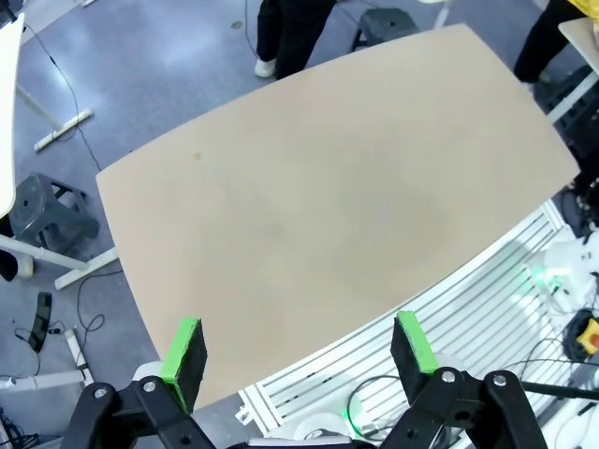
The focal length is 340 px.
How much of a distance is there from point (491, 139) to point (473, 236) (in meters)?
0.278

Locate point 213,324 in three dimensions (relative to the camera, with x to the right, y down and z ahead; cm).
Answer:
(-17.0, 18.5, 65.0)

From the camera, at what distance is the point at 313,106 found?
0.779 metres

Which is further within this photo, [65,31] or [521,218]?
[65,31]

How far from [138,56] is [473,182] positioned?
7.282 feet

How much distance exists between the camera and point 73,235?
1.593m

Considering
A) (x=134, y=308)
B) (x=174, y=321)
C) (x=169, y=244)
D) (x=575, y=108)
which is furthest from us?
(x=575, y=108)

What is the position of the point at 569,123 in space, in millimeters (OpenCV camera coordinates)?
(1870, -744, 1724)

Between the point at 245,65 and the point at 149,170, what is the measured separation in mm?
1442

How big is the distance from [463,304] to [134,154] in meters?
0.907

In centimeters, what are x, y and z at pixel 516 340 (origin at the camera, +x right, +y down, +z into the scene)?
(59.1, 29.7, 75.8)

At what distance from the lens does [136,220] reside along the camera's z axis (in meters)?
0.709

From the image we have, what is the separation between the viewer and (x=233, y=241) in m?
0.694

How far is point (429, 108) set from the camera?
0.781m

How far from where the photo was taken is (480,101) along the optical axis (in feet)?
2.595

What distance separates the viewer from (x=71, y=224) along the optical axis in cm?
141.5

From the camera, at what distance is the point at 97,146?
69.24 inches

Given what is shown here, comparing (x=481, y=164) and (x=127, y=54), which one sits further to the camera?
(x=127, y=54)

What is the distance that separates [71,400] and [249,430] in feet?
3.266

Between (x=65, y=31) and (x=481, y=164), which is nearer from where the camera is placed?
(x=481, y=164)

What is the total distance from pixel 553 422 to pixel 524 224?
0.592 meters

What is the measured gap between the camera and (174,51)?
193.8cm

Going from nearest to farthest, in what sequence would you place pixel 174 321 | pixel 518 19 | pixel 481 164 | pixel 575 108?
1. pixel 174 321
2. pixel 481 164
3. pixel 575 108
4. pixel 518 19
